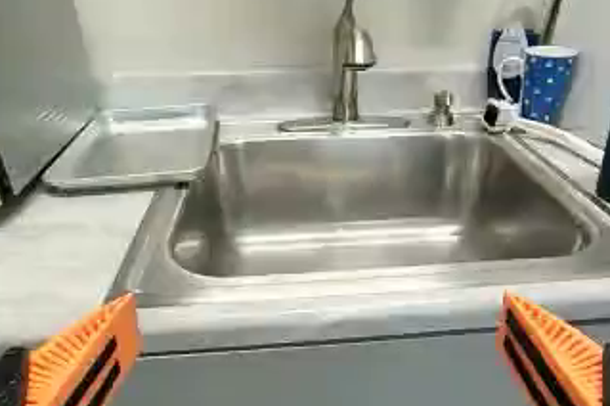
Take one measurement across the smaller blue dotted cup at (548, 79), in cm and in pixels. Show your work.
Actual size ≈ 13.1 cm
Edge pixels: (543, 121), (553, 47)
Apparent size = √((553 − 543)² + (121 − 47)²) = 75 px
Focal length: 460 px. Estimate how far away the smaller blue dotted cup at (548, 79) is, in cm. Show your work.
Depth = focal length × actual size ÷ apparent size = 460 × 13.1 ÷ 75 = 80.3 cm
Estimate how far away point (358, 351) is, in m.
0.479
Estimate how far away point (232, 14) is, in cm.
88.1
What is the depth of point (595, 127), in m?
0.772
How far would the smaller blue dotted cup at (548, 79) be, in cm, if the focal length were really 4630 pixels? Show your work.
Depth = focal length × actual size ÷ apparent size = 4630 × 13.1 ÷ 75 = 808.7 cm
